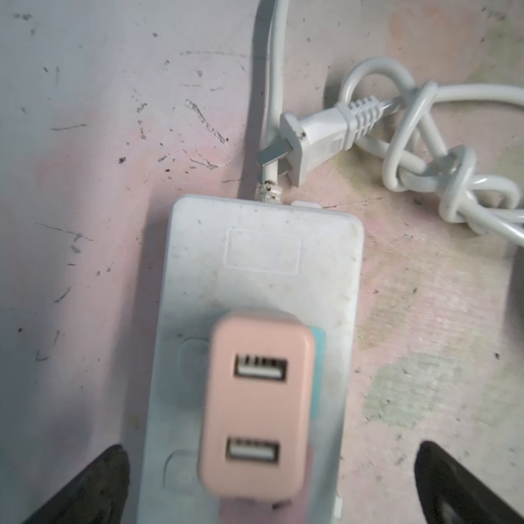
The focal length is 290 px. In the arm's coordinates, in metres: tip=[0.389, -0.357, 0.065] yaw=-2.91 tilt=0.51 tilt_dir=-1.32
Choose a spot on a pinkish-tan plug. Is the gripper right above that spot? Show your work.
Pinkish-tan plug: pixel (255, 408)
Spot straight below the gripper: (271, 447)
Error right in the picture ≈ -0.003 m
Error up in the picture ≈ 0.021 m
Picture right, in the arm's axes = (cos(yaw), sin(yaw)) = (cos(-2.91), sin(-2.91)) = (-0.973, -0.230)
Picture up, in the arm's axes = (-sin(yaw), cos(yaw)) = (0.230, -0.973)
Move = error right × picture right + error up × picture up = -0.003 × (-0.973, -0.230) + 0.021 × (0.230, -0.973) = (0.008, -0.020) m
Goal = tip + move = (0.389, -0.357) + (0.008, -0.020) = (0.397, -0.377) m
Distance to move = √(0.008² + (-0.020)²) = 0.022 m
Lined up (within 0.02 m)? 0.022 ≥ 0.02, so no
